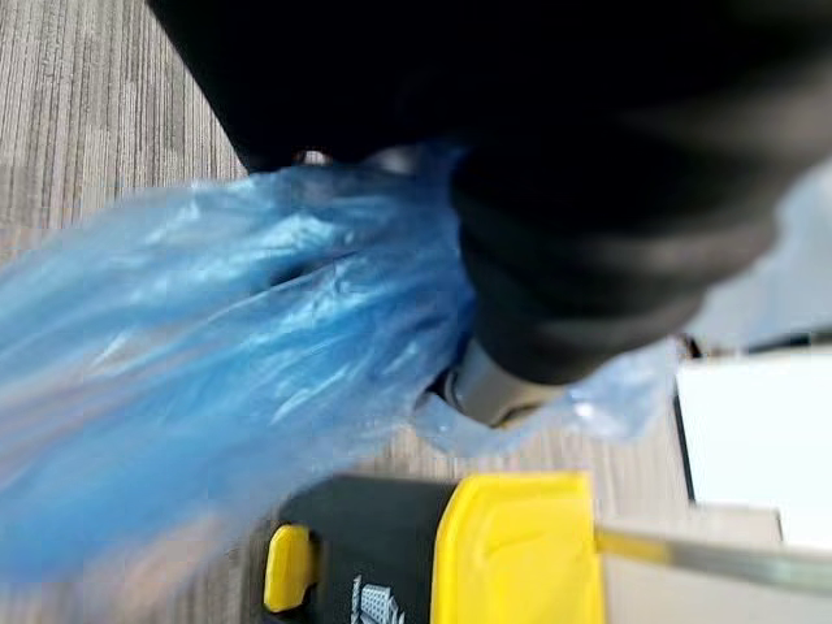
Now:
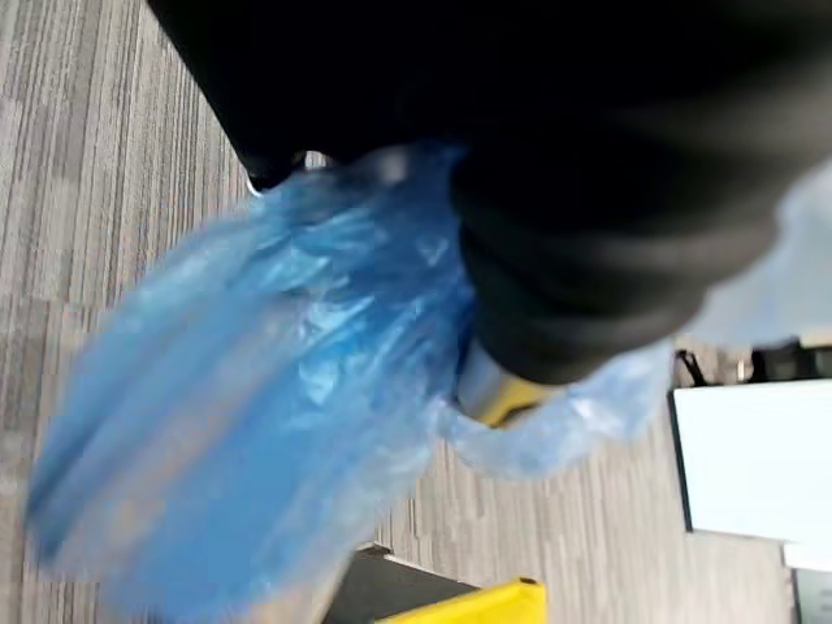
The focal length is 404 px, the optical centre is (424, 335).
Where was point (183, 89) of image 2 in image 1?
hidden
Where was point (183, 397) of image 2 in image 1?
hidden
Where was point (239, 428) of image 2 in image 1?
hidden
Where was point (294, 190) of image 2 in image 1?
moved
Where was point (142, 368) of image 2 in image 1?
hidden
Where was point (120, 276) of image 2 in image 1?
hidden
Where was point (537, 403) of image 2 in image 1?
on the gripper
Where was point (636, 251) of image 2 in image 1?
on the gripper
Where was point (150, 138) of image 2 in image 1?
hidden
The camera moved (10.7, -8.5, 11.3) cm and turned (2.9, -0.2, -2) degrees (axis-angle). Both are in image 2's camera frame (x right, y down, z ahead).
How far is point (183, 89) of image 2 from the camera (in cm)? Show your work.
Match in image 1: hidden, so can't triangulate
Depth by eye: about 69.5 cm
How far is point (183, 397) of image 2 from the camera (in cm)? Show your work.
Match in image 1: hidden, so can't triangulate
Depth by eye: about 9.6 cm
